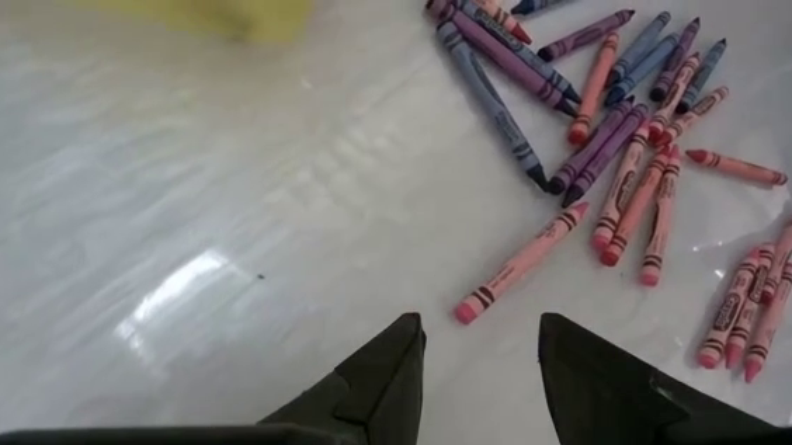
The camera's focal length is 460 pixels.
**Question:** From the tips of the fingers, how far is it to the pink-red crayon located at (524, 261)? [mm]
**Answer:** 94 mm

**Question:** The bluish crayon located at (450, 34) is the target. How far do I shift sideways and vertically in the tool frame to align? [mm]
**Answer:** 5 mm to the left, 82 mm up

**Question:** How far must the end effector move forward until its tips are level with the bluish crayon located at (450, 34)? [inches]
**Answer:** 5.6 in

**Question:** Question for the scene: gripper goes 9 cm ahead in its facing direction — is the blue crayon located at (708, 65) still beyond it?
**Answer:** yes

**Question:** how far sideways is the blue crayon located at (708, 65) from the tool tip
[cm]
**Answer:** 17.1 cm to the right

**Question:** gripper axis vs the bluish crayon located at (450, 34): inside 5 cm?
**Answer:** no

